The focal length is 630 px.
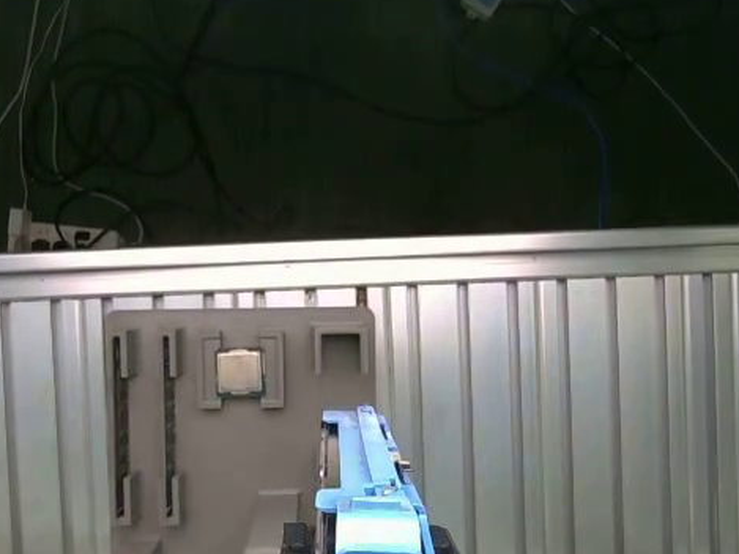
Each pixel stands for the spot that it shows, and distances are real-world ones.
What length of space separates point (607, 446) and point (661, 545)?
3.68 inches

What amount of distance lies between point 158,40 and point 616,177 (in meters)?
1.024

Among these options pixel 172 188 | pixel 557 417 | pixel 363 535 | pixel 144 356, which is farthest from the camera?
pixel 172 188

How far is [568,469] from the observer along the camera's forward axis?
1.643 feet

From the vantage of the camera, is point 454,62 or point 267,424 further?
point 454,62

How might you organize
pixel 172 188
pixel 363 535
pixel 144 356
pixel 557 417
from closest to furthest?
pixel 363 535, pixel 144 356, pixel 557 417, pixel 172 188

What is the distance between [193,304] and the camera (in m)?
0.481

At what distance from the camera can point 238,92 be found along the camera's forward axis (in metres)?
1.323

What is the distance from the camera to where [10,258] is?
0.471 metres

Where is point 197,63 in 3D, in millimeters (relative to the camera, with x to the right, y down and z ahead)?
(-364, -450, 1319)

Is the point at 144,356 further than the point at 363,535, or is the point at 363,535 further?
the point at 144,356

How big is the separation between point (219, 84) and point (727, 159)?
111.0cm

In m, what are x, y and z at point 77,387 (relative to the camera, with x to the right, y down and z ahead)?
(-0.229, 0.087, 0.472)

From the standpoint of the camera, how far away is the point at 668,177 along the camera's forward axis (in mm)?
1398

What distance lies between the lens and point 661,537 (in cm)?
50.5

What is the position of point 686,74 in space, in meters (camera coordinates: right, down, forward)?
(0.685, -0.437, 1.406)

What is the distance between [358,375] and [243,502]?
0.134m

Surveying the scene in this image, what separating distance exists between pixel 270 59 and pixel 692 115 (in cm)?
92.0

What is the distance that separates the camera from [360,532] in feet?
0.410

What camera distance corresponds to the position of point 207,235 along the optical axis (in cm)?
130.7

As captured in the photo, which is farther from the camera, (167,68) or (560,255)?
(167,68)

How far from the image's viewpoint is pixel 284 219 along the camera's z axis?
1321 millimetres

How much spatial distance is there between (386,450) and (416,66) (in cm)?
127.2
